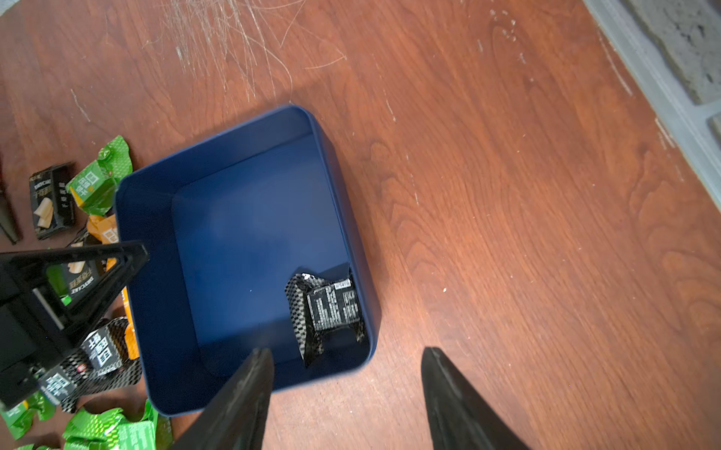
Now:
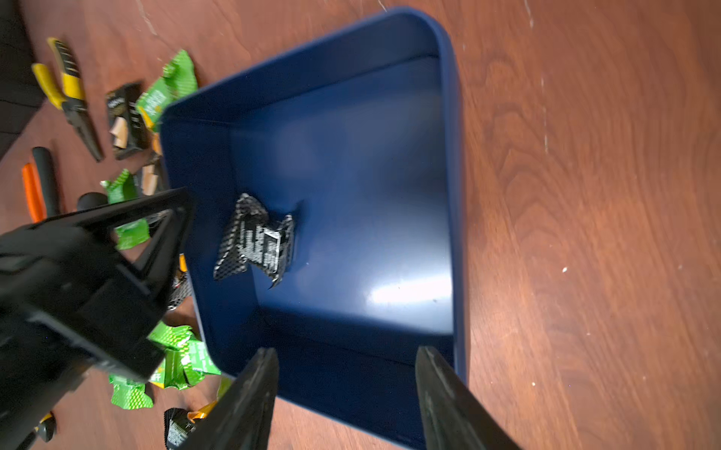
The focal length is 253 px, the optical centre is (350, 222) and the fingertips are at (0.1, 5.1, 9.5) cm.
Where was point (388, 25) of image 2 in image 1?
[283, 114]
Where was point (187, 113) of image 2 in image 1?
[138, 184]
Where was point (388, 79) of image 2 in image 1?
[290, 152]
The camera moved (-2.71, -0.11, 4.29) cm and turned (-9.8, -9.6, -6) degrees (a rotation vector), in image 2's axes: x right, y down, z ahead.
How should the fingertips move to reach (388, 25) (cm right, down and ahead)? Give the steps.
In image 1: (283, 114)
Lens distortion: small
Without the rotation = (283, 114) rotated by (9.8, 9.6, 6) degrees = (337, 57)
Disparity in x = 337 - 388 = -51 px
Pixels from centre = 337 - 350 = -13 px
Depth = (focal length × move right - pixels from centre × move ahead) / disparity = (253 × (-2.71) - (-13) × 4.29) / (-51) = (-685.63 - (-55.77)) / (-51) = -629.86 / (-51) = 12.4 cm
Right of the camera ≈ 1.8 cm
Down from the camera ≈ -9.0 cm
From the fingertips = (right, down, depth) - fingertips = (1.8, -9.0, 12.4) - (0.1, 5.1, 9.5) = (1.7, -14.1, 2.9) cm
Between the fingers? no
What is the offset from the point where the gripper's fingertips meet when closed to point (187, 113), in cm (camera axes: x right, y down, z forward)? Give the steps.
In image 1: (138, 184)
Lens distortion: small, but non-square pixels can throw off triangulation
Depth ≈ 20.2 cm
Right of the camera ≈ -13.0 cm
Down from the camera ≈ -8.1 cm
From the fingertips = (right, down, depth) - fingertips = (-13.0, -8.1, 20.2) - (0.1, 5.1, 9.5) = (-13.1, -13.2, 10.7) cm
Between the fingers? no
